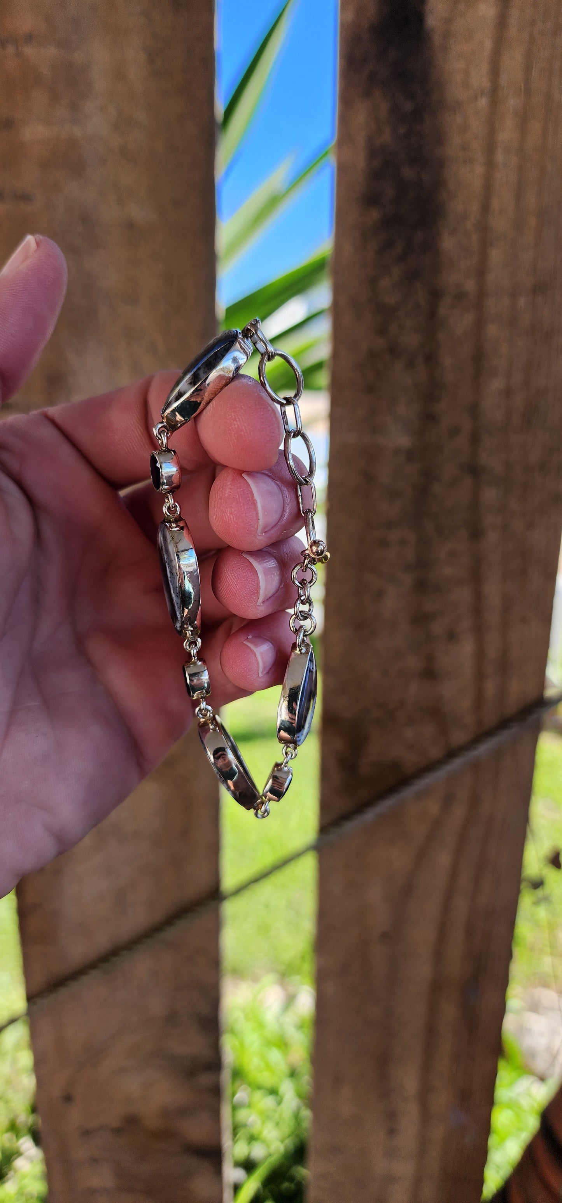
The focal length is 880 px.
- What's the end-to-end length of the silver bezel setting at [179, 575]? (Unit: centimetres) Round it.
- 2 centimetres
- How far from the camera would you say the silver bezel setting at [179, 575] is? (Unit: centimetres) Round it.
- 16 centimetres
